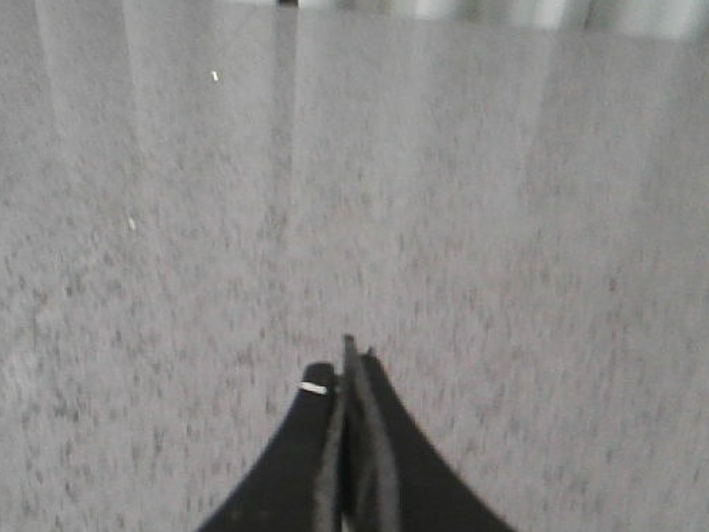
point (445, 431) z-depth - 24.4 centimetres
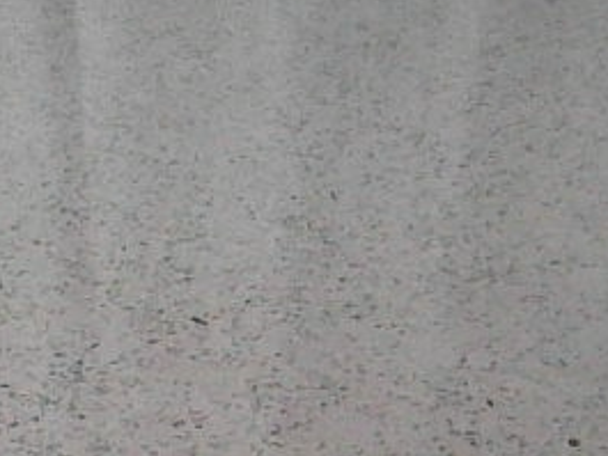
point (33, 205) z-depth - 44.8 centimetres
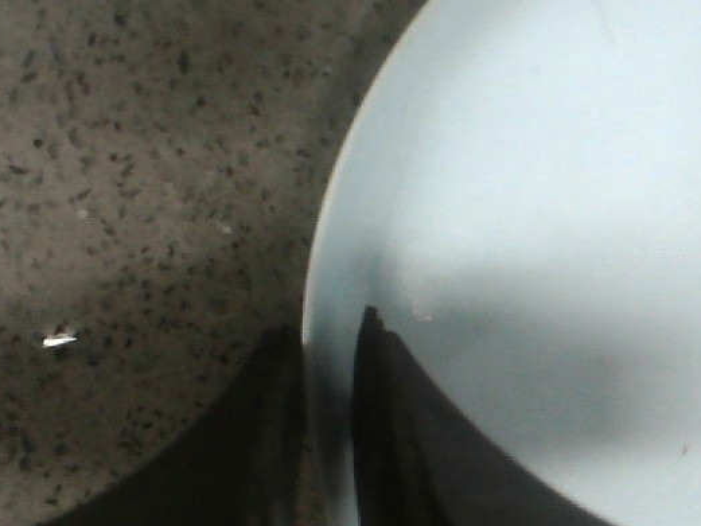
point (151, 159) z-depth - 12.1 centimetres
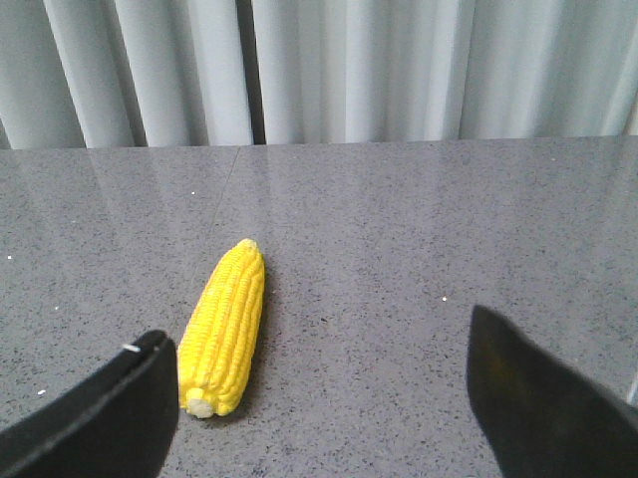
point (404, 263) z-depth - 46.8 centimetres
